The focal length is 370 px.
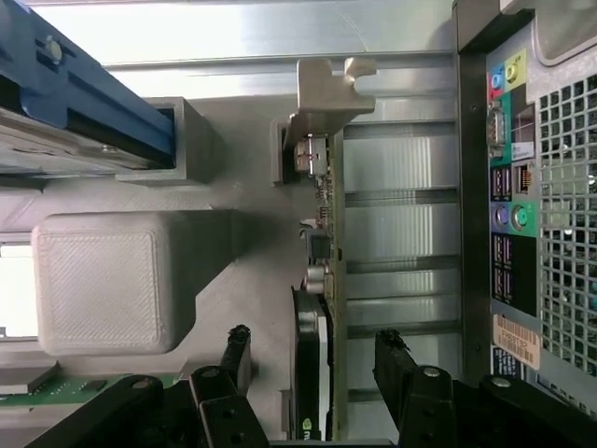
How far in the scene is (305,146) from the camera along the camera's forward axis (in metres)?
0.138

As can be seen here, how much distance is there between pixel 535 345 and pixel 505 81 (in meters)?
0.128

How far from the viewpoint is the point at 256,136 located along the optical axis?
0.683ft

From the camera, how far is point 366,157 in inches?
8.47

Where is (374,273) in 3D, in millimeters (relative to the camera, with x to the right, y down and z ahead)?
(46, 27, 219)

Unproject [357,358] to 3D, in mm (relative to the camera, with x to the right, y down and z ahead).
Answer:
(36, 79, 222)

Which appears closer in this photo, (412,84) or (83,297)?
(83,297)

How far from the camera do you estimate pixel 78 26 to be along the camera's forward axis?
209 millimetres

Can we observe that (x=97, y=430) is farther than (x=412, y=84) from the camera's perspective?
No

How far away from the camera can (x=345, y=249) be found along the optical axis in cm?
21.8

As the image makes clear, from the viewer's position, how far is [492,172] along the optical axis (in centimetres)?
19.5

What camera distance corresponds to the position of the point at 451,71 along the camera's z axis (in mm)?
211

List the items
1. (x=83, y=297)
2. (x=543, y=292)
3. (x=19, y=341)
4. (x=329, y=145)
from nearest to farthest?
(x=83, y=297) → (x=329, y=145) → (x=543, y=292) → (x=19, y=341)

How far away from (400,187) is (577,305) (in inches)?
4.10

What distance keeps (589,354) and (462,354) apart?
0.077m

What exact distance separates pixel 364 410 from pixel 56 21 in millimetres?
293

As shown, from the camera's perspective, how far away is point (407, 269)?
219mm
